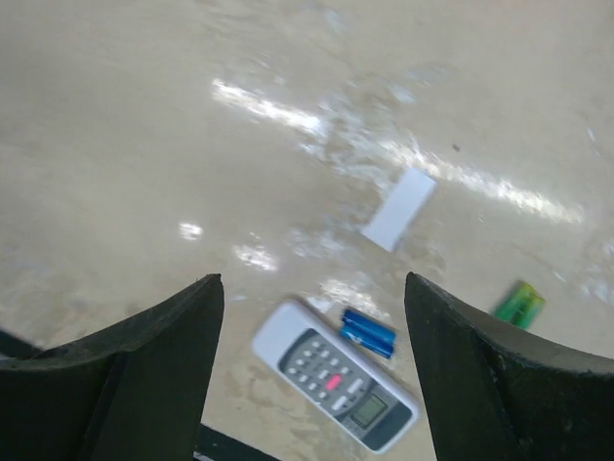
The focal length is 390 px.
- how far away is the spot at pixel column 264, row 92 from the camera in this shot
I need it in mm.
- Somewhere near 293 mm.
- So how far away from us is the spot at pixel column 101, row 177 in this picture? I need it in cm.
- It's 32.8 cm away.
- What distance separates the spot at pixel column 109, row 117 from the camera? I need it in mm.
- Estimated at 321 mm.
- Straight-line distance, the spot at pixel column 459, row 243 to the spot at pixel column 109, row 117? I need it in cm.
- Close to 29.6 cm.
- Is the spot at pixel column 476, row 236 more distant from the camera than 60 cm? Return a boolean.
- false
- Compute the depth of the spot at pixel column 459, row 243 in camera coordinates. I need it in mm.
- Roughly 276 mm from the viewpoint.
